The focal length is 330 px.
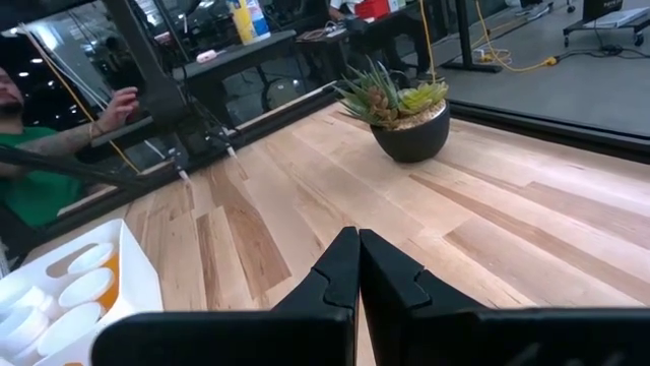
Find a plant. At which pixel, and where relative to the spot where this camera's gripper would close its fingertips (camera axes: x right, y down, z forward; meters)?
(400, 110), offset (0.077, -0.110, 0.297)

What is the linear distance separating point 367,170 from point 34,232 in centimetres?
64.9

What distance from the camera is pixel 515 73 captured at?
2.70 m

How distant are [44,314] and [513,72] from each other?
10.537 feet

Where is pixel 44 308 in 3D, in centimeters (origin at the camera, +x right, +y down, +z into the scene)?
(-29.6, 12.9, 33.7)

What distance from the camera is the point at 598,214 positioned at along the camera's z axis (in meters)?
0.27

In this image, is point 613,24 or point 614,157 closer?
point 614,157

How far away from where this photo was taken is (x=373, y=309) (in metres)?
0.08

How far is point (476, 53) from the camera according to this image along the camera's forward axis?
3341mm

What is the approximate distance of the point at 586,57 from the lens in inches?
99.23

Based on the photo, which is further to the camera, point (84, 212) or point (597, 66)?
point (597, 66)

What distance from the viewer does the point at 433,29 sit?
140.11 inches

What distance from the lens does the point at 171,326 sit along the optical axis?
35mm

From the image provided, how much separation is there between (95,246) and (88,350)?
0.602 feet

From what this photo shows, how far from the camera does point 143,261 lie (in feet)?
1.22

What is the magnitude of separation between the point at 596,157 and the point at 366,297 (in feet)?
1.14

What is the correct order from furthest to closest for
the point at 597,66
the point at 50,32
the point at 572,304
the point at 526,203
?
the point at 50,32, the point at 597,66, the point at 526,203, the point at 572,304

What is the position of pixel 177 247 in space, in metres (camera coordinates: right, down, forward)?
(-0.210, 0.087, 0.450)
